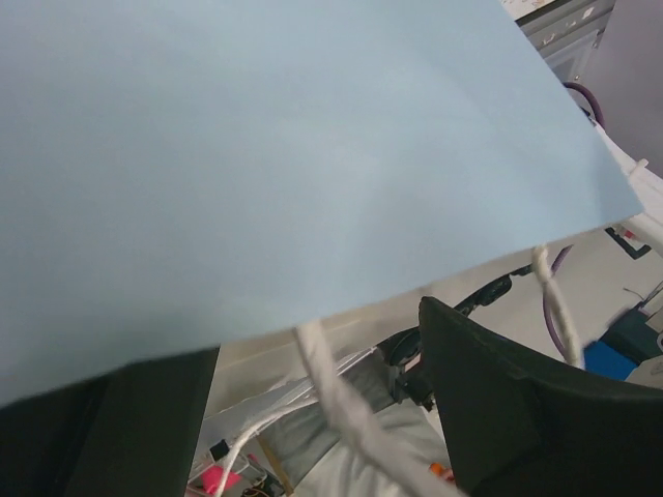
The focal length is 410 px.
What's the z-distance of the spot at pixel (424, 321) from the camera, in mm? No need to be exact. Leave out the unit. 138
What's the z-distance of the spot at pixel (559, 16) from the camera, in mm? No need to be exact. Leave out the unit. 520
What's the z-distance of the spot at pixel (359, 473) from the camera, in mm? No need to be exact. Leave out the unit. 1054
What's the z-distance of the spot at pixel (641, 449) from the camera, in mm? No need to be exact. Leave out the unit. 48
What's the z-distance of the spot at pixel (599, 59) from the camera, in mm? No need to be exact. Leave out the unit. 623
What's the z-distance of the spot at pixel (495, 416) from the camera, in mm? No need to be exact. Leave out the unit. 81
